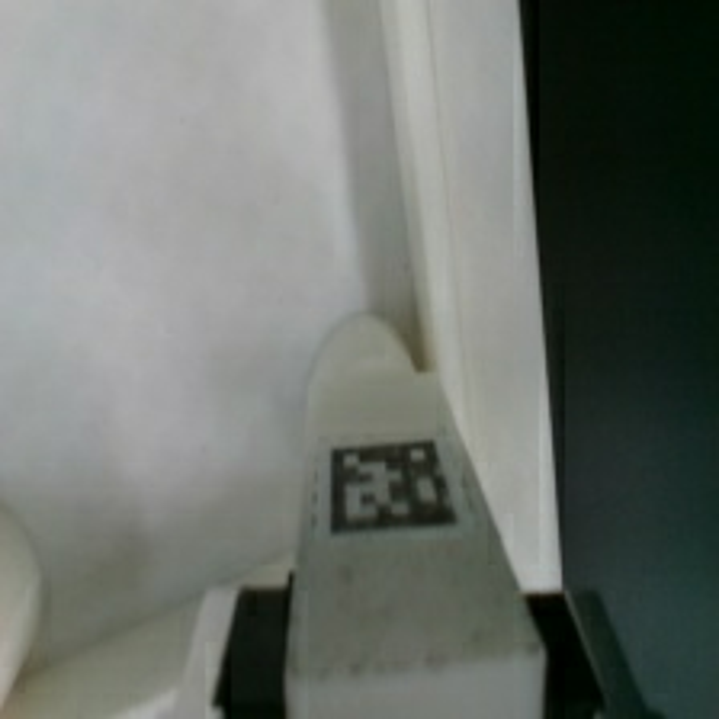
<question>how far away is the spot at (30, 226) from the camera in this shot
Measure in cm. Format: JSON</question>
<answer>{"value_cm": 13.2}</answer>
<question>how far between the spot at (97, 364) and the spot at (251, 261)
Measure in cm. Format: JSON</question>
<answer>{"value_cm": 4.5}</answer>
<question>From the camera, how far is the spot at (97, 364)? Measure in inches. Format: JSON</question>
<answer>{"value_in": 5.5}</answer>
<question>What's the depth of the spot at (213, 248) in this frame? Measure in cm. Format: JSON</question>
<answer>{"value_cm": 13.8}</answer>
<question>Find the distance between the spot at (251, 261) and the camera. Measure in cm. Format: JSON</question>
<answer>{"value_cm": 14.0}</answer>
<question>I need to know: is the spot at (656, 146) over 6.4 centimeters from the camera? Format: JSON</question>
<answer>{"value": true}</answer>
